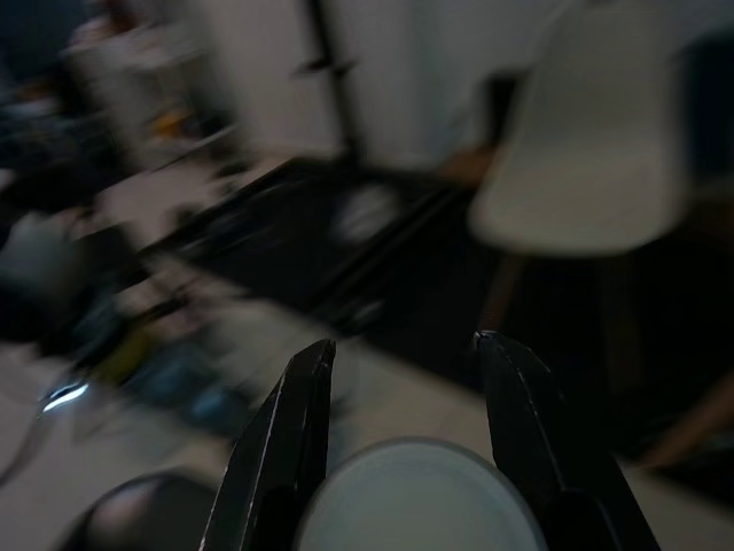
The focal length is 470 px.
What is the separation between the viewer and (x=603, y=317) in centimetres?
90.5

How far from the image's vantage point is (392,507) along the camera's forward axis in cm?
6.6

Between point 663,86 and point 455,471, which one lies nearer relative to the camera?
point 455,471

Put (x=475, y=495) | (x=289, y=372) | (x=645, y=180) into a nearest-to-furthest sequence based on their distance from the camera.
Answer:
1. (x=475, y=495)
2. (x=289, y=372)
3. (x=645, y=180)

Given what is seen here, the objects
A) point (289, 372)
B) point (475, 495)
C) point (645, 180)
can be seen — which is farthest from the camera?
point (645, 180)

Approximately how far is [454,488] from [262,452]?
30 mm

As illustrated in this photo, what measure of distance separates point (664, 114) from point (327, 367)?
39.88 inches

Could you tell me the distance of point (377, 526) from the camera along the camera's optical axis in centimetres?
6.6

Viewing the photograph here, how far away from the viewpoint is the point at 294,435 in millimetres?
76

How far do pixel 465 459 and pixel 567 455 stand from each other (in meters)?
0.02

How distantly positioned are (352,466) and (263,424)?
0.72 inches

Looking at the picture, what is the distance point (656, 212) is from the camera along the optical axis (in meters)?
0.81

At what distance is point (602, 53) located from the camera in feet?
3.08

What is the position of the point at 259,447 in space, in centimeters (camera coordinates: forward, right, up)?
(7.5, -1.7, -2.9)

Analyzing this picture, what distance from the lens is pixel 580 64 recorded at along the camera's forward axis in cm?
96.0

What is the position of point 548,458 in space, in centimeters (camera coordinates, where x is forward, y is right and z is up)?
(7.1, 2.8, -2.9)

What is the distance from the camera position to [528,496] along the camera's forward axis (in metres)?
0.07

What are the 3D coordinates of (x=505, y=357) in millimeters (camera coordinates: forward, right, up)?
(94, 28, -18)

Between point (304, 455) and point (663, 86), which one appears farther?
point (663, 86)

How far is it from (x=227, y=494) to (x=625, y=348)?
958mm

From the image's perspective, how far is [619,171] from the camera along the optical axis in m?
0.88

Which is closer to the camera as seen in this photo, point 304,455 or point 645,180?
point 304,455

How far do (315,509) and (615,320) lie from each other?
37.77 inches
